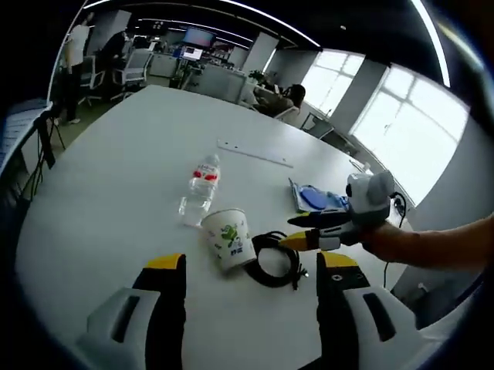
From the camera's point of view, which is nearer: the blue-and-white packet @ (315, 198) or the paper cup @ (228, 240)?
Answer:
paper cup
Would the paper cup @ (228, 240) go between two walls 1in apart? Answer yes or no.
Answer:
No.
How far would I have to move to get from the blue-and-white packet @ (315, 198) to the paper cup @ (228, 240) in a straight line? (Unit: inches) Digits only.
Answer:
14.2
